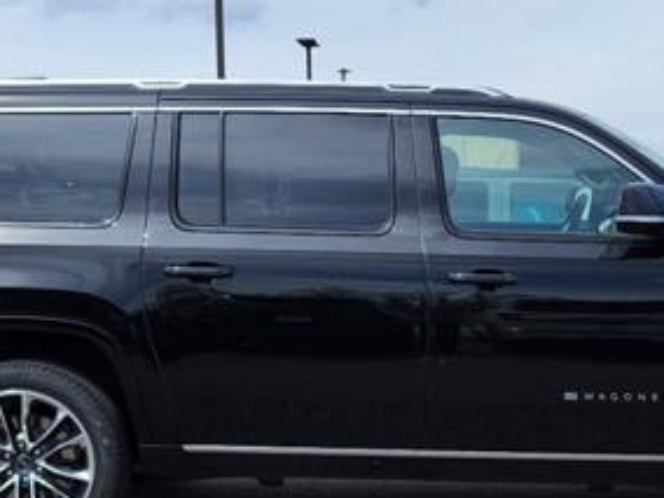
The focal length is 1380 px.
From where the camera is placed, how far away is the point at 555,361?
214 inches

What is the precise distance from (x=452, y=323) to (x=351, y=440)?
2.08 feet

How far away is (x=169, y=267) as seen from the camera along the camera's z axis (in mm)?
5621

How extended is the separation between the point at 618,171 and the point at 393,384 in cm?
127

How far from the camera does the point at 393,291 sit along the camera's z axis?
551 centimetres

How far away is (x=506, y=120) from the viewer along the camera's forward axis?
5.67 m

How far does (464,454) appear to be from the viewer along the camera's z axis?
552 centimetres

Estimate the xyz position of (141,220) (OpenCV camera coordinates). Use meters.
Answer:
(-0.78, -0.11, 5.71)

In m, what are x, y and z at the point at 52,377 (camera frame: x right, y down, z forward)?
(-1.15, 0.53, 5.70)

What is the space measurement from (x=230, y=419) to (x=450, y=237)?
46.0 inches

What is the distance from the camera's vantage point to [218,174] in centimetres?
576

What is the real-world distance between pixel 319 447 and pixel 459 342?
0.72 metres

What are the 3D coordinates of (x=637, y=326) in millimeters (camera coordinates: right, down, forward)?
(1213, 305, 5408)

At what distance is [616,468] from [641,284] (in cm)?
75

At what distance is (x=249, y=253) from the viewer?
5608 mm

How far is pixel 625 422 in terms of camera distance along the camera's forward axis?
543cm

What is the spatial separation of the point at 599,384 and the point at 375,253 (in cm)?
104

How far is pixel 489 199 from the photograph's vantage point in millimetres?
5623
